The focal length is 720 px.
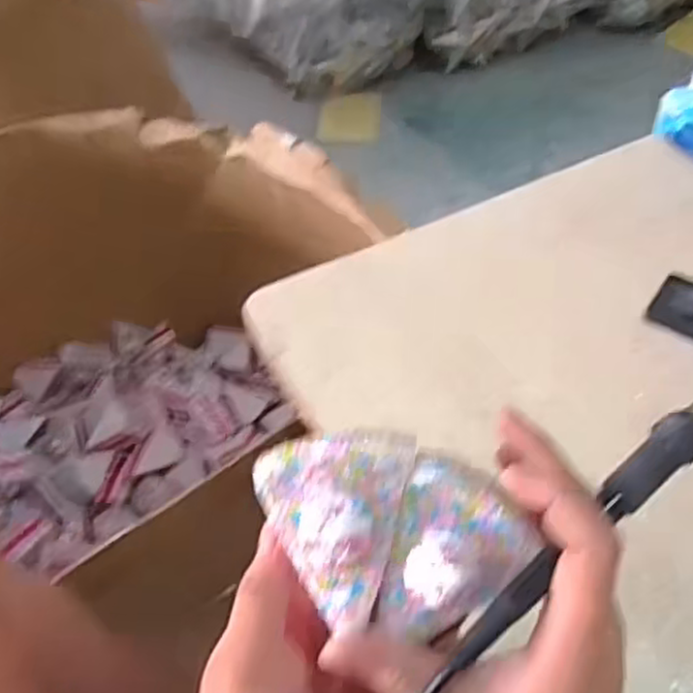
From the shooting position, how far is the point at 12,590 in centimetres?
47.9

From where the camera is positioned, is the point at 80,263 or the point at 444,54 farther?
the point at 444,54

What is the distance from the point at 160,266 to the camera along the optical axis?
140.4 cm

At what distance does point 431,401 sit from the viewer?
2.205 feet

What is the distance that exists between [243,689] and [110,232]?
1152 mm

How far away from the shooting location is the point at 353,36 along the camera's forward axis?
2210 mm

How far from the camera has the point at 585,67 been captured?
254.5 centimetres

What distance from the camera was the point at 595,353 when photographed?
0.69 metres

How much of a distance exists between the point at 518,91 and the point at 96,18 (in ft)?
4.65

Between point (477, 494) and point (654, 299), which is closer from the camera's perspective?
point (477, 494)

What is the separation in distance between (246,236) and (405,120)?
3.634 feet

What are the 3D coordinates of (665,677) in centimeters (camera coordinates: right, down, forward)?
(23.1, 24.0, 50.1)

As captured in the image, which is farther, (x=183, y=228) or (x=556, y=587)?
(x=183, y=228)

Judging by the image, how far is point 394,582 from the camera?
0.987ft

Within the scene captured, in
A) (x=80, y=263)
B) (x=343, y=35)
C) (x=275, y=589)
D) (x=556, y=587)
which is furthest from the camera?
(x=343, y=35)

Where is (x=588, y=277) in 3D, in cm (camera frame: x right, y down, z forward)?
(26.1, -7.4, 75.6)

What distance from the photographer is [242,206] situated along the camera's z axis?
1.40 metres

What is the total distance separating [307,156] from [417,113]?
1371mm

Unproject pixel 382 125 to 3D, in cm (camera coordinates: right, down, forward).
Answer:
(12.0, -70.7, 231.8)

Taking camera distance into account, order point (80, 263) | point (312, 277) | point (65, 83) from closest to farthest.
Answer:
point (312, 277), point (80, 263), point (65, 83)

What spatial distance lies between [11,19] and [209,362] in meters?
0.76

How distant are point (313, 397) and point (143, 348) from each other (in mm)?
834

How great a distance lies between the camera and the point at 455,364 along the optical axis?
71.1 centimetres
